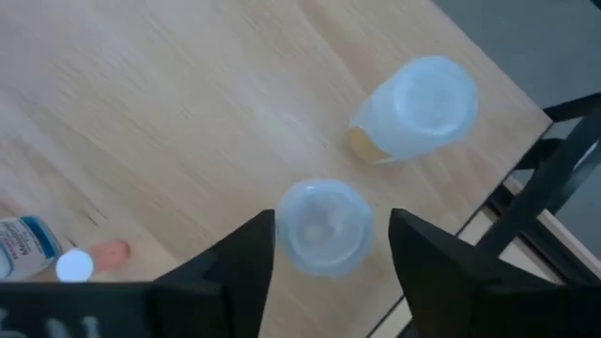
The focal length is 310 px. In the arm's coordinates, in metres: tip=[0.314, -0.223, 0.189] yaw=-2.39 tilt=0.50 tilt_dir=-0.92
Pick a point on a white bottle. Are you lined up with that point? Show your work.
White bottle: pixel (416, 115)
Going straight down, the gripper lands at: (318, 219)
Error right in the image ≈ 0.026 m
Error up in the image ≈ 0.036 m
Image right, in the arm's axes = (cos(yaw), sin(yaw)) = (cos(-2.39), sin(-2.39)) = (-0.731, -0.683)
Image up, in the arm's axes = (-sin(yaw), cos(yaw)) = (0.683, -0.731)
Move = error right × image right + error up × image up = 0.026 × (-0.731, -0.683) + 0.036 × (0.683, -0.731) = (0.006, -0.044) m
Target = tip + move = (0.314, -0.223) + (0.006, -0.044) = (0.320, -0.267) m
Length of the move = √(0.006² + (-0.044)²) = 0.044 m
Lined up (within 0.02 m)? 0.044 ≥ 0.02, so no
